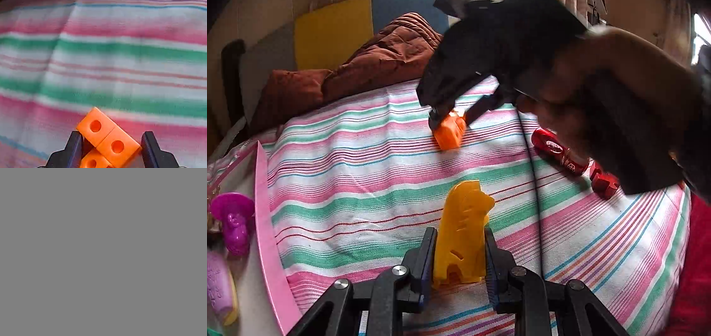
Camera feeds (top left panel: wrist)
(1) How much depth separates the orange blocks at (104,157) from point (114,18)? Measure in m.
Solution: 0.066 meters
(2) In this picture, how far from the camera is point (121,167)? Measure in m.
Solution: 0.099 meters
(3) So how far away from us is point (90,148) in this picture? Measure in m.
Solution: 0.113 meters
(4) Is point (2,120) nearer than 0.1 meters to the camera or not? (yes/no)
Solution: no
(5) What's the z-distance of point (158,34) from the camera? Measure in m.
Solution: 0.151 meters
